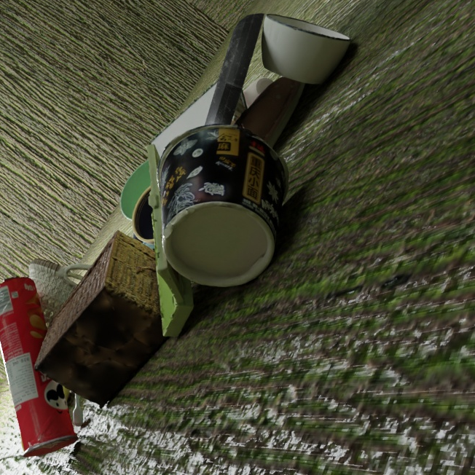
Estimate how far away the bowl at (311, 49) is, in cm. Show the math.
Endpoints: (262, 23), (346, 51)
Real size: about 11.6 cm
Apparent size = sqrt((346 - 262)^2 + (51 - 23)^2) = 89 px
Focal length: about 670 px
Depth = focal length * real size / apparent size = 670 * 11.6 / 89 = 87.3 cm
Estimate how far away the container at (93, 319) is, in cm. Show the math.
Endpoints: (152, 250), (58, 382)
Real size: about 20.9 cm
Apparent size = sqrt((152 - 58)^2 + (382 - 250)^2) = 162 px
Depth = focal length * real size / apparent size = 670 * 20.9 / 162 = 86.4 cm
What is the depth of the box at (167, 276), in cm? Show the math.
Endpoints: (153, 144), (174, 337)
Real size: about 22.2 cm
Apparent size = sqrt((174 - 153)^2 + (337 - 144)^2) = 194 px
Depth = focal length * real size / apparent size = 670 * 22.2 / 194 = 76.7 cm
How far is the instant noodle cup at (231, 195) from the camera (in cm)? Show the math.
Endpoints: (223, 124), (223, 287)
Real size: about 15.9 cm
Apparent size = 287 - 124 = 163 px
Depth = focal length * real size / apparent size = 670 * 15.9 / 163 = 65.4 cm
